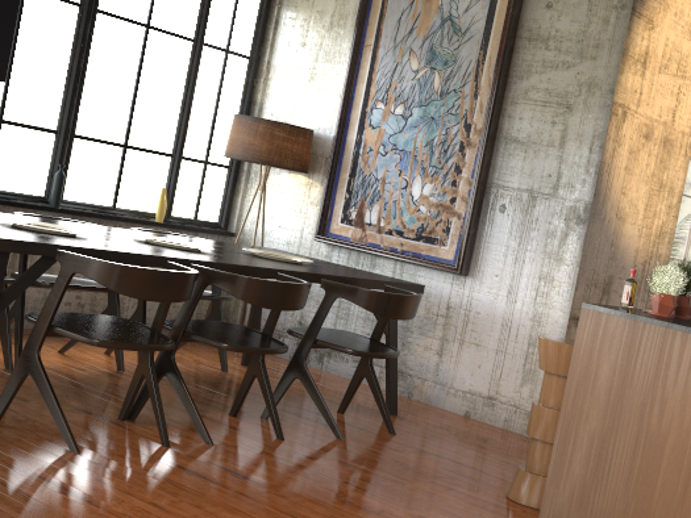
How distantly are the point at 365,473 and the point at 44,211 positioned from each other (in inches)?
163

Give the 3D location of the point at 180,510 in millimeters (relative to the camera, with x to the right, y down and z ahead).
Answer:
(-741, 1146, 5408)

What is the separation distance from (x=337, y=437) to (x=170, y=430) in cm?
114

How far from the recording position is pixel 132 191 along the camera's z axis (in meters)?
10.3

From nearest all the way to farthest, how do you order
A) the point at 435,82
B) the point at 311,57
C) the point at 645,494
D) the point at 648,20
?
the point at 645,494, the point at 648,20, the point at 435,82, the point at 311,57

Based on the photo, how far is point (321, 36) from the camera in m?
10.7

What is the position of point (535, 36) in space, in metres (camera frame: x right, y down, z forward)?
(1.51, -1.77, 9.18)

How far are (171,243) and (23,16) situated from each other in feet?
8.28

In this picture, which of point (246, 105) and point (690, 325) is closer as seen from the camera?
point (690, 325)

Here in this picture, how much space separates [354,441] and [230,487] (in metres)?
1.75

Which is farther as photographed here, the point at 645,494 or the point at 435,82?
the point at 435,82

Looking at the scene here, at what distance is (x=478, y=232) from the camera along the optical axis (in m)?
9.37

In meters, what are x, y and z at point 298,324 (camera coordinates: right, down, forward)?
(-0.42, 0.59, 10.58)

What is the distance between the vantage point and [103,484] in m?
5.62

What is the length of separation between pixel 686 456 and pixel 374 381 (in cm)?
323

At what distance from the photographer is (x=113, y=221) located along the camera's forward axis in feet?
33.2

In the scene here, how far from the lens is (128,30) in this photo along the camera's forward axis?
1001 centimetres

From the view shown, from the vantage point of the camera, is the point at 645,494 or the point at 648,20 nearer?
the point at 645,494

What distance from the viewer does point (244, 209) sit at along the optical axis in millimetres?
11154

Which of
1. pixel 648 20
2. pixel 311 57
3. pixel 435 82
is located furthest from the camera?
pixel 311 57

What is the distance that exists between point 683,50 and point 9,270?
18.7 feet

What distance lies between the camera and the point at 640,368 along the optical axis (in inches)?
217

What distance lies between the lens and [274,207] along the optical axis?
35.8 ft
